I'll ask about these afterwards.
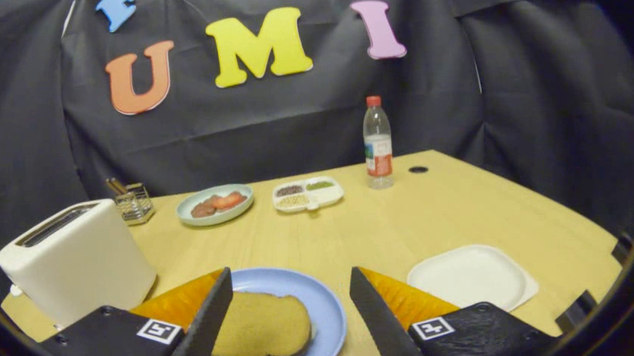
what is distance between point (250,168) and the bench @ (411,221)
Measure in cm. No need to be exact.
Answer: As the crow flies, point (250,168) to the bench @ (411,221) is 63 cm.
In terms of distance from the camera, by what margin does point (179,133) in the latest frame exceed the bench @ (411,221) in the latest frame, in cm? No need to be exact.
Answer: Seen from the camera, point (179,133) in the latest frame lies further off than the bench @ (411,221) in the latest frame by about 37 cm.
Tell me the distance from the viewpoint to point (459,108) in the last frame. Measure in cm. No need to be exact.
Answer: The estimated depth of point (459,108) in the last frame from the camera is 88 cm.
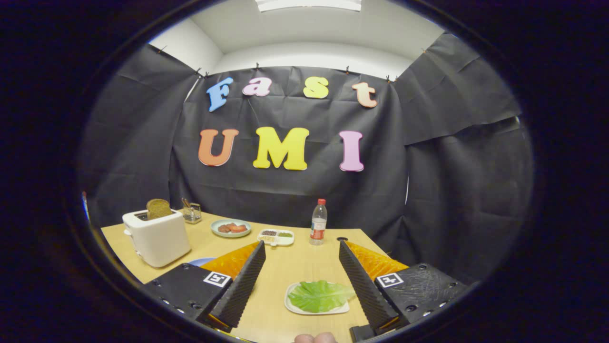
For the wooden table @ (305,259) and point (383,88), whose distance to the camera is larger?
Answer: Of the two, the wooden table @ (305,259) and point (383,88), the farther is point (383,88).
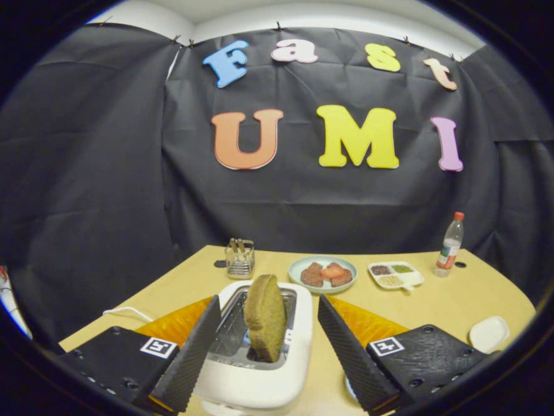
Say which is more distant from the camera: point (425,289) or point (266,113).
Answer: Comparing point (425,289) with point (266,113), the object at greater depth is point (266,113).
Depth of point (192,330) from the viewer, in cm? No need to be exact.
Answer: By my estimate, point (192,330) is 8 cm from the camera.
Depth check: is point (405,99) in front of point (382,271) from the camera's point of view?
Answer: No.
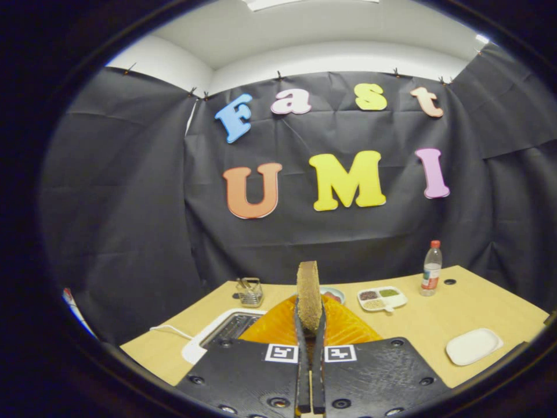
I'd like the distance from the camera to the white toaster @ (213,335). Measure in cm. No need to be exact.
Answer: The white toaster @ (213,335) sits 24 cm from the camera.
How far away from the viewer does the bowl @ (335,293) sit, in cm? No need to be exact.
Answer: The bowl @ (335,293) is at a depth of 61 cm.
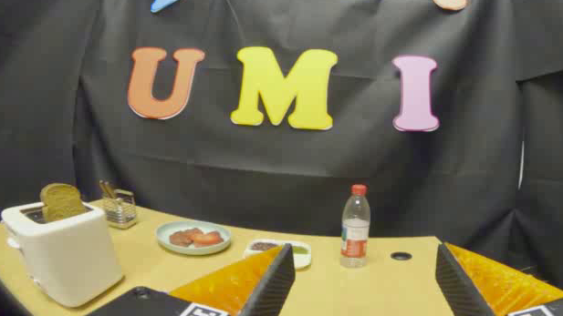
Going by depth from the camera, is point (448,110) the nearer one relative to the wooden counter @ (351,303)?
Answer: No.
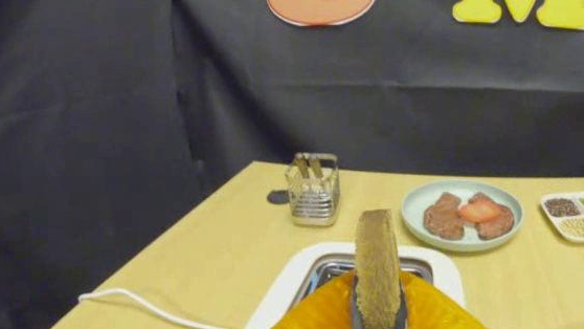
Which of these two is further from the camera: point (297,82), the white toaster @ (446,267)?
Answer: Depth comparison of point (297,82) and the white toaster @ (446,267): the farther is point (297,82).
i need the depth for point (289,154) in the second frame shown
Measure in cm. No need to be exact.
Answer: The distance from the camera to point (289,154) in the second frame shown comes out to 98 cm.
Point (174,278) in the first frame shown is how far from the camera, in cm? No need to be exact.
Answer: From where the picture was taken, point (174,278) in the first frame shown is about 32 cm away.
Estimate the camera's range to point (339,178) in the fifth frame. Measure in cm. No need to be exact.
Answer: The range from the camera to point (339,178) in the fifth frame is 98 cm.
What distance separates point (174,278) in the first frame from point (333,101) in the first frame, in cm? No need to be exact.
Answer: Straight-line distance, point (174,278) in the first frame to point (333,101) in the first frame: 79 cm.
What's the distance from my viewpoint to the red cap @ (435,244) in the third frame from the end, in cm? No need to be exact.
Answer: The camera sees the red cap @ (435,244) in the third frame from the end at a depth of 44 cm.
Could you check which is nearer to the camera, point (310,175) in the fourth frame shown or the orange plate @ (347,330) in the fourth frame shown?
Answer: Of the orange plate @ (347,330) in the fourth frame shown and point (310,175) in the fourth frame shown, the one nearer the lens is the orange plate @ (347,330) in the fourth frame shown.
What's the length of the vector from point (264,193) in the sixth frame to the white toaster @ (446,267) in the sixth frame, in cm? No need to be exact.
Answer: From point (264,193) in the sixth frame to the white toaster @ (446,267) in the sixth frame it is 52 cm.
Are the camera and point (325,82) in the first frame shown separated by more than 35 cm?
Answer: Yes.
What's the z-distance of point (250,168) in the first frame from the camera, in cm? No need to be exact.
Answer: The picture puts point (250,168) in the first frame at a depth of 87 cm.
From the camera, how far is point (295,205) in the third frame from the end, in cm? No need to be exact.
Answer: Looking through the camera, point (295,205) in the third frame from the end is about 92 cm away.
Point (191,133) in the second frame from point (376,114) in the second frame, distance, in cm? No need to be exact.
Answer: The distance separating point (191,133) in the second frame and point (376,114) in the second frame is roughly 144 cm.
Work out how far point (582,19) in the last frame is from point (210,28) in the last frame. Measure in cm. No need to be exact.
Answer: From point (582,19) in the last frame to point (210,28) in the last frame it is 94 cm.
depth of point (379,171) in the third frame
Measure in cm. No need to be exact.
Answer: Point (379,171) in the third frame is at a depth of 77 cm.
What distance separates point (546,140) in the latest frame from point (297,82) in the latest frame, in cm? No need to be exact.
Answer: The real-world distance between point (546,140) in the latest frame and point (297,82) in the latest frame is approximately 65 cm.
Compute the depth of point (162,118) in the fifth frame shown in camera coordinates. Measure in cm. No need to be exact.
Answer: Seen from the camera, point (162,118) in the fifth frame shown lies at a depth of 106 cm.
